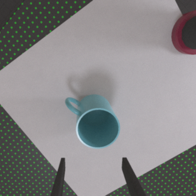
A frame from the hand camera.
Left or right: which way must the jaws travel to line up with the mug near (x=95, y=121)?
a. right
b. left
a
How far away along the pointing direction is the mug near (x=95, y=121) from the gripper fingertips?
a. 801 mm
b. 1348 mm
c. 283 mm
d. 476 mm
c
